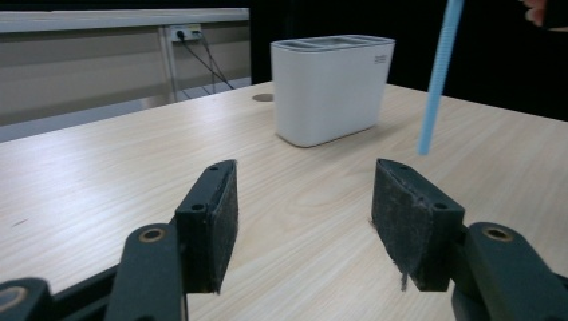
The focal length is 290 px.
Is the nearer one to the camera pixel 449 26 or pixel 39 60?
pixel 449 26

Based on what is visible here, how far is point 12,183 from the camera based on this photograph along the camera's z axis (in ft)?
0.904

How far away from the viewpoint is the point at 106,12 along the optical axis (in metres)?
1.252

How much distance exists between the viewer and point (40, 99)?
4.055 ft

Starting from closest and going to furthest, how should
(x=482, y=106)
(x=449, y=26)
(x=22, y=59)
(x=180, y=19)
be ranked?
1. (x=449, y=26)
2. (x=482, y=106)
3. (x=22, y=59)
4. (x=180, y=19)

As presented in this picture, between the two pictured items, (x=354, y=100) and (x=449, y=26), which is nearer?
(x=449, y=26)

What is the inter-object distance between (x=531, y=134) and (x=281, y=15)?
3.887 feet

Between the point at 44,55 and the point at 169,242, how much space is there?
60.83 inches

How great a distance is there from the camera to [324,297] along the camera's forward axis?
0.177 m

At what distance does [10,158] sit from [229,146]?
0.239 meters

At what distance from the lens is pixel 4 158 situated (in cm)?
31.7

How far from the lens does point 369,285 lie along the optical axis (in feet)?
0.608

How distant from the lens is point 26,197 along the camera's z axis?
257 millimetres

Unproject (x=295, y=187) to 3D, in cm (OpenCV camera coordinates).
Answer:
(1.1, 2.6, 27.9)

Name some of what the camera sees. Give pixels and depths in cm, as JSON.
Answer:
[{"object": "white two-compartment holder", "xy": [331, 86], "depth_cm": 32.1}]

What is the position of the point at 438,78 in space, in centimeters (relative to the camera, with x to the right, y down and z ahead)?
(10.5, -5.6, 19.6)

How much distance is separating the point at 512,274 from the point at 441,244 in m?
0.018

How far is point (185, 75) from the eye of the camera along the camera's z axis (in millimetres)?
1649
